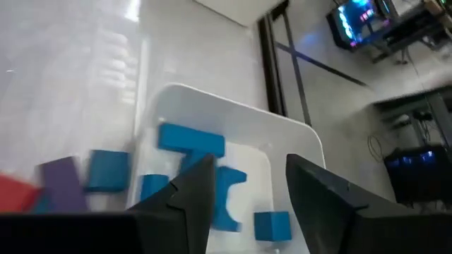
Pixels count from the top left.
Along the tool axis, the red block @ [19, 192] sits beyond the tool tip by 25 millimetres.
Centering the claw on the red block @ [19, 192] means moving it 141 millimetres to the left and 34 millimetres down.
In the left-right direction, the blue block @ [182, 140] is displaced from the claw by 56 millimetres to the left.
Counting only the direction the gripper points, the blue block @ [182, 140] is ahead of the jaw tips by 131 millimetres.
